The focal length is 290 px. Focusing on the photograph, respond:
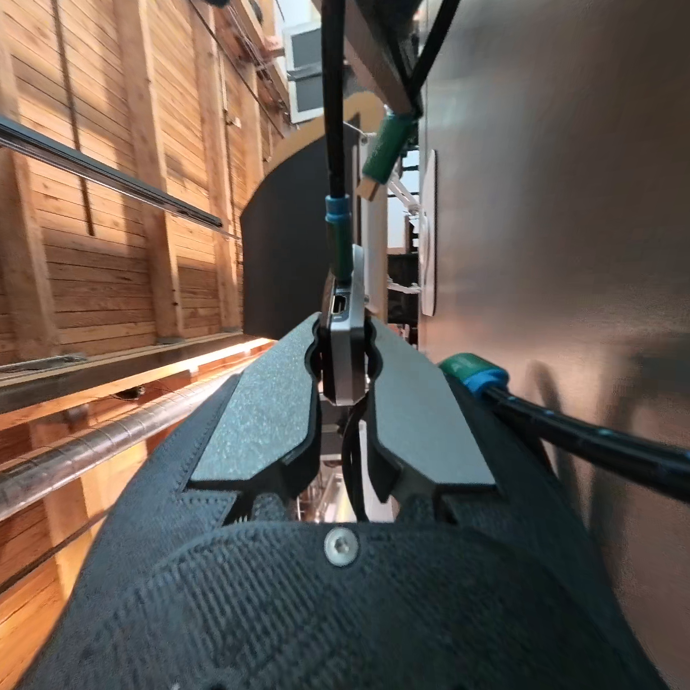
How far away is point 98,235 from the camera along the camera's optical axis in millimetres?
2657

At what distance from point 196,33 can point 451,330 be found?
6090mm

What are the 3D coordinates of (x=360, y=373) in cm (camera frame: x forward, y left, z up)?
(11.6, -0.6, -1.1)

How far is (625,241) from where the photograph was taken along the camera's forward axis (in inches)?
2.88

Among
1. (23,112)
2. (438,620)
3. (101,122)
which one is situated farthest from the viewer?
(101,122)

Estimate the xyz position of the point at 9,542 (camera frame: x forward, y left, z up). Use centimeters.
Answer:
(205.6, 238.1, -140.5)

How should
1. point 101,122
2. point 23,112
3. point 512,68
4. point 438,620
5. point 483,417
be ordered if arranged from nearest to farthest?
point 438,620 < point 483,417 < point 512,68 < point 23,112 < point 101,122

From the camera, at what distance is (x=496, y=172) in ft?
0.540

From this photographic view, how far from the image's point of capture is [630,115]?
7.1 centimetres

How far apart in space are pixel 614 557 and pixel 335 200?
5.41 inches

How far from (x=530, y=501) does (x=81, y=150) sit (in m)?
3.862

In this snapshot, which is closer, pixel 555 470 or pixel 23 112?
pixel 555 470

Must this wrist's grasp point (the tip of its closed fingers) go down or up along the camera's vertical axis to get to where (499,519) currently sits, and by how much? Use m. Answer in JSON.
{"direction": "down", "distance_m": 0.050}

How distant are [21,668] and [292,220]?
3.808m

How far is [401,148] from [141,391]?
2937 millimetres

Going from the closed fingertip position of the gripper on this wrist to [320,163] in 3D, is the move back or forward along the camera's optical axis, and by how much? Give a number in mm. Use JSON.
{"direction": "forward", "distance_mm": 253}

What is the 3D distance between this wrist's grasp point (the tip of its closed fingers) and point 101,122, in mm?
4034

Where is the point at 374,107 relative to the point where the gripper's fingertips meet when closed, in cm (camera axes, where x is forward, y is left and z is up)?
(19.8, -3.6, 27.1)

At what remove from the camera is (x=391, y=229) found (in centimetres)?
363.8

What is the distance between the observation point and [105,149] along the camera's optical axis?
276.4 cm

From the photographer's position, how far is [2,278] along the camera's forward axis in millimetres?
2008

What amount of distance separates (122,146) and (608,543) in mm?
4225

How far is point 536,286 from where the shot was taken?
0.390ft

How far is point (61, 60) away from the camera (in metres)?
2.417

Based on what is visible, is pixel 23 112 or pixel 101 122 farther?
pixel 101 122

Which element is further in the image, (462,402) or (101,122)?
(101,122)

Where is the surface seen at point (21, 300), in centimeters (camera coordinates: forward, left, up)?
(201.0, 224.5, 31.1)
